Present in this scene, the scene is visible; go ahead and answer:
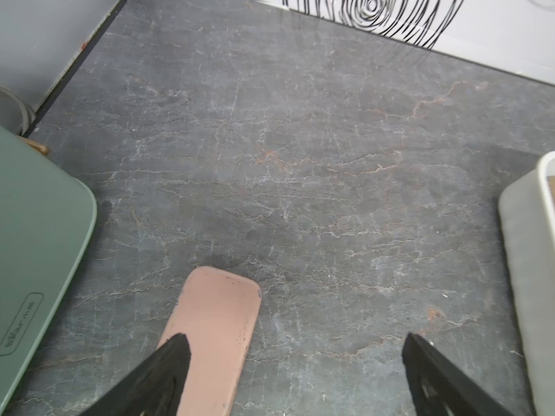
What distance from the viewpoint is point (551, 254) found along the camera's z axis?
0.204 metres

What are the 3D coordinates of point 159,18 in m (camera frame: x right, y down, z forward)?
(-0.177, -0.270, 0.375)

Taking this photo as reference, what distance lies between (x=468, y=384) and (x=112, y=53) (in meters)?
0.462

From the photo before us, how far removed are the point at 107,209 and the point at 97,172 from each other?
0.045 m

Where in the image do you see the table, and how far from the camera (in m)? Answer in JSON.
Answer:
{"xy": [326, 181], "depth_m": 0.291}

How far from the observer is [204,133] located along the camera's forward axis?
0.304 meters

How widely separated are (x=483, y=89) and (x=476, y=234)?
0.273 metres

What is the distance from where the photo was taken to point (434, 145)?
0.327 metres

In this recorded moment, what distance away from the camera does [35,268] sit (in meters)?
0.187

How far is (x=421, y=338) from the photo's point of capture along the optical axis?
3.28 inches

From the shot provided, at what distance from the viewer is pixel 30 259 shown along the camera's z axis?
0.184 metres

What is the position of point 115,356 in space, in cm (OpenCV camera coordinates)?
(-13.8, 12.0, 21.2)

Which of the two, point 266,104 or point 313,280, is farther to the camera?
point 266,104

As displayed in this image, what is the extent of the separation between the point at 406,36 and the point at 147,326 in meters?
0.600

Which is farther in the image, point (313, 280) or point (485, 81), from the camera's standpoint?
point (485, 81)

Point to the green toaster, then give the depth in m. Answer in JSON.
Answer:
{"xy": [20, 252], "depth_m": 0.177}

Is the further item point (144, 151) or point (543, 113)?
point (543, 113)

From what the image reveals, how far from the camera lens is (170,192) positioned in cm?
27.1

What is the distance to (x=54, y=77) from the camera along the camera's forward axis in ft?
1.195
